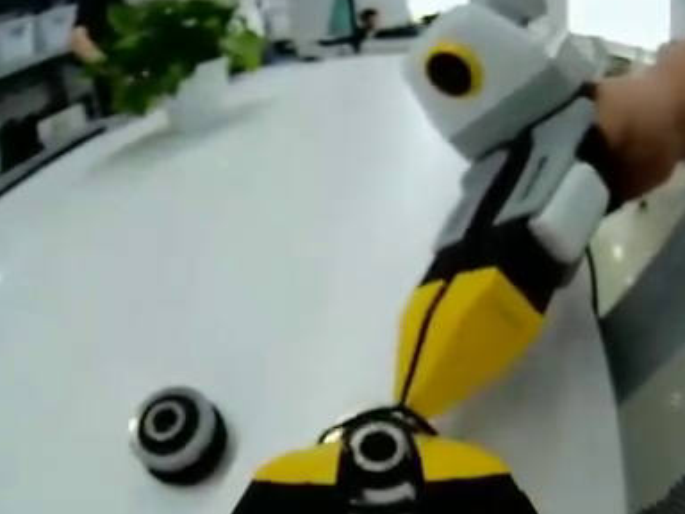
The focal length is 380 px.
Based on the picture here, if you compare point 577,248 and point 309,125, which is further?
point 309,125

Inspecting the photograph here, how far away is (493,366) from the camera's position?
0.103 m

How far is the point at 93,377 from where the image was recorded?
18.3 centimetres

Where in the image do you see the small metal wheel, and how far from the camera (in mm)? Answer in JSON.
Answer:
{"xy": [379, 463], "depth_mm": 113}

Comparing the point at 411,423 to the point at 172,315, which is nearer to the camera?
the point at 411,423

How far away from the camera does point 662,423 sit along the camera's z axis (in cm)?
74.3

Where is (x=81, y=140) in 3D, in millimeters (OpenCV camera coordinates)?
(-1638, -729, 1866)

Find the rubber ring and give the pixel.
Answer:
[393,414]

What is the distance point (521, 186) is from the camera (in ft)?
0.398

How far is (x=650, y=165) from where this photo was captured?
13.7 centimetres

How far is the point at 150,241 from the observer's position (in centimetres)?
31.1

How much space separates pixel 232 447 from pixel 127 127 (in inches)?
44.53

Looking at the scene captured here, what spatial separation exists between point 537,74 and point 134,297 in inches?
10.88

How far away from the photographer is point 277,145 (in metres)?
0.484

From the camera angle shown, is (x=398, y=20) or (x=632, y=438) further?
(x=398, y=20)

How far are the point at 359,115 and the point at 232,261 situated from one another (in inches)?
15.47

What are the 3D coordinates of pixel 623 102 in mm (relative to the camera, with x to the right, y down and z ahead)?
(131, -75, 131)

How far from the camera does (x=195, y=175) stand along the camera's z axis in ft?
1.443

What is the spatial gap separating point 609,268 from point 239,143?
147.2cm
